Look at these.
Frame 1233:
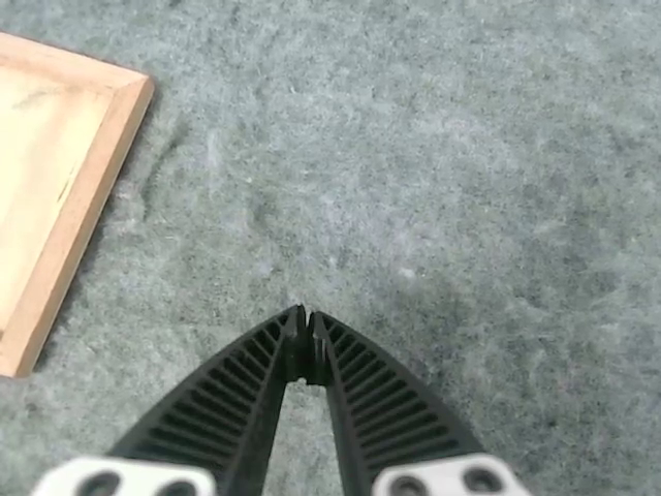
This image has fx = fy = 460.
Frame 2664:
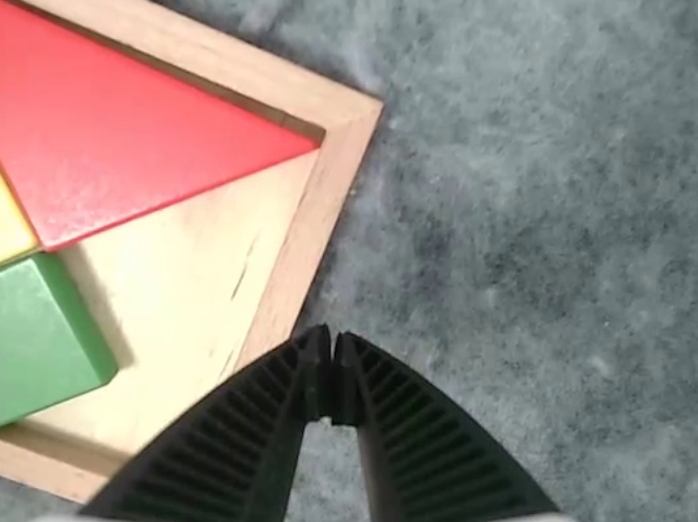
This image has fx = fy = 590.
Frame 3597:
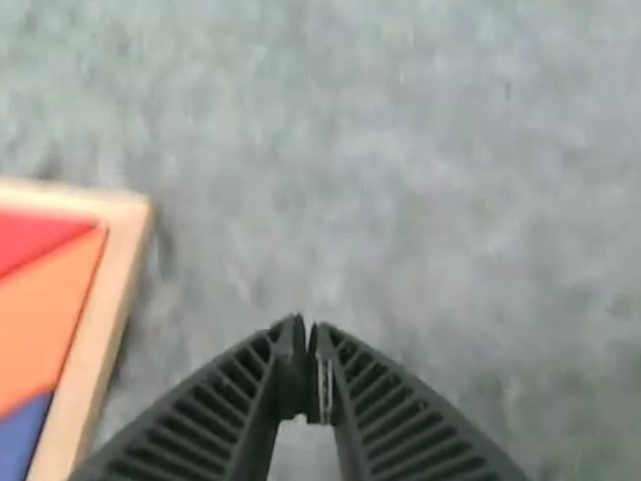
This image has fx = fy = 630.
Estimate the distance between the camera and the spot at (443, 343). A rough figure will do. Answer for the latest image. about 0.20 m
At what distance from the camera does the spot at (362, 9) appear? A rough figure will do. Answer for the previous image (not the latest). about 0.14 m
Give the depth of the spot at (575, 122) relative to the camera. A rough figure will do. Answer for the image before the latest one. about 0.14 m
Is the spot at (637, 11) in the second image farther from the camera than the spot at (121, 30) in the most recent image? no
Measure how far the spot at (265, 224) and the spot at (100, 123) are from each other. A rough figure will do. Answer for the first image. about 0.08 m
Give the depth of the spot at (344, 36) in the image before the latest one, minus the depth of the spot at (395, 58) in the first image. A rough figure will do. -0.07 m
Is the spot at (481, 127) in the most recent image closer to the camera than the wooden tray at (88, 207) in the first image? no
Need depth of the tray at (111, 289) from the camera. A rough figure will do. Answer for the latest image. about 0.19 m
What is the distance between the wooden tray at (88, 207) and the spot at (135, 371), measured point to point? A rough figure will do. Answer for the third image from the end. about 0.06 m
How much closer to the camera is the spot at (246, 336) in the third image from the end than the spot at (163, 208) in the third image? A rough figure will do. 0.10 m
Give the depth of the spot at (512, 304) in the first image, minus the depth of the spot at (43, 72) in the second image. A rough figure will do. 0.05 m
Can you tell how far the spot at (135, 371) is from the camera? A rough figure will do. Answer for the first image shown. about 0.17 m
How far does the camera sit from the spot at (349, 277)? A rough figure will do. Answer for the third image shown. about 0.21 m
